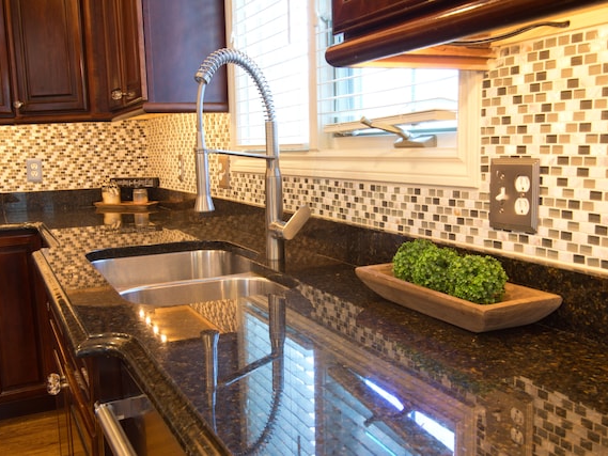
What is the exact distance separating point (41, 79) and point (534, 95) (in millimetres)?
2722

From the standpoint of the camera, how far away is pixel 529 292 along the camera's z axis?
103 cm

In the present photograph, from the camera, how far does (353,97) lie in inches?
68.7

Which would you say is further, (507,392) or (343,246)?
(343,246)

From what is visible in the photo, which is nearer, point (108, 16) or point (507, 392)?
point (507, 392)

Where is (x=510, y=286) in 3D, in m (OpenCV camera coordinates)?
(0.36, 0.10, 1.07)

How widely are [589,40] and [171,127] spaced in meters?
2.55

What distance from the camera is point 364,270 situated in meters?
1.24

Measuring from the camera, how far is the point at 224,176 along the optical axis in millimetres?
2559

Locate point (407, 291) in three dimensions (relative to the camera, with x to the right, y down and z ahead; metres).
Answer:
(0.19, 0.12, 1.11)

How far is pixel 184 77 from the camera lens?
7.87ft

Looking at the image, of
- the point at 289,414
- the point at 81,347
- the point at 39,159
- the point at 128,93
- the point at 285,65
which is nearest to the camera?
the point at 289,414

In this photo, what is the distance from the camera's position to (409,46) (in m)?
0.79

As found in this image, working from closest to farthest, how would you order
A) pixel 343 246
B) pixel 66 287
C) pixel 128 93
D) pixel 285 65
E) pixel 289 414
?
pixel 289 414 → pixel 66 287 → pixel 343 246 → pixel 285 65 → pixel 128 93

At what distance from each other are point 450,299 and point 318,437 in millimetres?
440

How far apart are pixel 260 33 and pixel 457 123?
1288mm

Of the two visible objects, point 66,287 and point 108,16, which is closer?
point 66,287

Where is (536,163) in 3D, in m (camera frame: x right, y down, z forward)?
(0.40, -0.11, 1.05)

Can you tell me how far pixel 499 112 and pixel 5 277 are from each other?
2405mm

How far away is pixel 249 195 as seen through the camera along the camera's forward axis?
2.39 m

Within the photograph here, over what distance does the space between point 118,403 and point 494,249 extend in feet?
2.50

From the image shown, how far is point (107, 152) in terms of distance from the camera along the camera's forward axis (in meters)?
3.58

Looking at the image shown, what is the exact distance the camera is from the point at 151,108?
2360 mm
